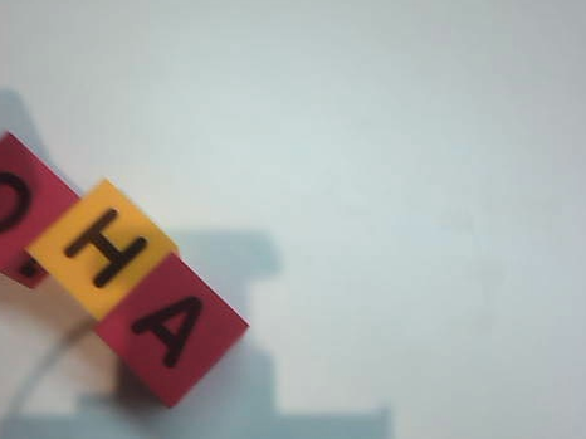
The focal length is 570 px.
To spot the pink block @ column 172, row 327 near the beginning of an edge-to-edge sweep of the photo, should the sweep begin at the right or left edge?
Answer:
left
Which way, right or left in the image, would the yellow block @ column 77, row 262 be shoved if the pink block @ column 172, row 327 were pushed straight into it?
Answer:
left
